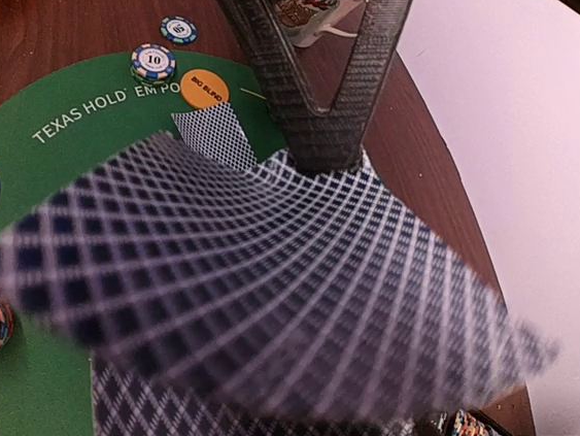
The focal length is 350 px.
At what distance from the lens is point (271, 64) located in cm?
8.1

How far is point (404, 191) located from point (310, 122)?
0.38 meters

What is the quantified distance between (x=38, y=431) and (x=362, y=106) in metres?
0.24

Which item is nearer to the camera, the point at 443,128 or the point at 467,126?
the point at 467,126

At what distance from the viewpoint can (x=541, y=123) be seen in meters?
0.44

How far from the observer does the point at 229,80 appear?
328 millimetres

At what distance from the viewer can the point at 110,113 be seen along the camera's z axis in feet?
0.81

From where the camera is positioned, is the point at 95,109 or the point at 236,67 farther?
the point at 236,67

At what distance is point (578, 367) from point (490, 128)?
45.5 centimetres

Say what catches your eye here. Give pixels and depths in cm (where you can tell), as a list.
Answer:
- green mat (72, 170): 21.7 cm
- deck (175, 428)
- bowing top card (278, 283)

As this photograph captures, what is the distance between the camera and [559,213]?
441mm

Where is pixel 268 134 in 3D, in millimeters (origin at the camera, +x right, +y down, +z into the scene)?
(-21, -81, 333)

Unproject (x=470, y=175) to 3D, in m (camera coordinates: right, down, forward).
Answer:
(0.316, -0.075, 0.554)

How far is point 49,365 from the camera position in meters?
0.17

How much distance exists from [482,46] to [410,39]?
14.9 centimetres

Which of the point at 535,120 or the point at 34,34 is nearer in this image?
the point at 34,34

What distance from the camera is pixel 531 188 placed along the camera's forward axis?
0.47 metres

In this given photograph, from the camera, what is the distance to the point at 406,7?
70 millimetres
